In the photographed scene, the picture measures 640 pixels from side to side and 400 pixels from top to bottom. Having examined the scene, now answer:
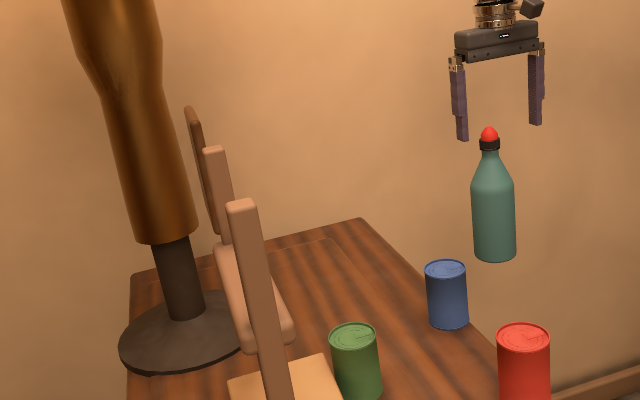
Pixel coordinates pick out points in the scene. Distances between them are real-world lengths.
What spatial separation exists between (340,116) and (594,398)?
3.890ft

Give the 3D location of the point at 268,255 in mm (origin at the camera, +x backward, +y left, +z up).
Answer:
(-1232, 104, -113)

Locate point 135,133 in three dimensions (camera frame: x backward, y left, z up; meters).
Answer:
(-0.841, 0.256, 0.092)

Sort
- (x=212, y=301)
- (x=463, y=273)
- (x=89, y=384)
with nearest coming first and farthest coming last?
(x=463, y=273), (x=212, y=301), (x=89, y=384)

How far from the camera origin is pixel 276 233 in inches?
56.30

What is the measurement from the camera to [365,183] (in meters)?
1.45

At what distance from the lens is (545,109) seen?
152.9 cm

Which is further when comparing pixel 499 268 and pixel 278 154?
pixel 499 268

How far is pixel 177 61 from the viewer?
125.4cm

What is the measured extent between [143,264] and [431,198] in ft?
2.32

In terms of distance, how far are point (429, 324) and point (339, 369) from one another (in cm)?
21.8

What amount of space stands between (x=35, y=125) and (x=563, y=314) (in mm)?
1461

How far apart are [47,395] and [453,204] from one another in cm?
106.9

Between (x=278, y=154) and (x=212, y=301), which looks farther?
(x=278, y=154)

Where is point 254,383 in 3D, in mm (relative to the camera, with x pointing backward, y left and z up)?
(-760, 82, -230)

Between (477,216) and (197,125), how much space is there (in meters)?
0.50

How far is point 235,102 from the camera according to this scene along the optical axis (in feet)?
4.30

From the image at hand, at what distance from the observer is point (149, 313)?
1.05 meters

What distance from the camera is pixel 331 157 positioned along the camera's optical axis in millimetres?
1410

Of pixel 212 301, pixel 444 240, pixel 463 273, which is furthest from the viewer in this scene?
pixel 444 240

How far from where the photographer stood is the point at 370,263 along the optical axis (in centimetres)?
114.4

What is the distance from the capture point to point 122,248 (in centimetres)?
134.0

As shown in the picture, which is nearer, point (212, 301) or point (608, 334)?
point (212, 301)
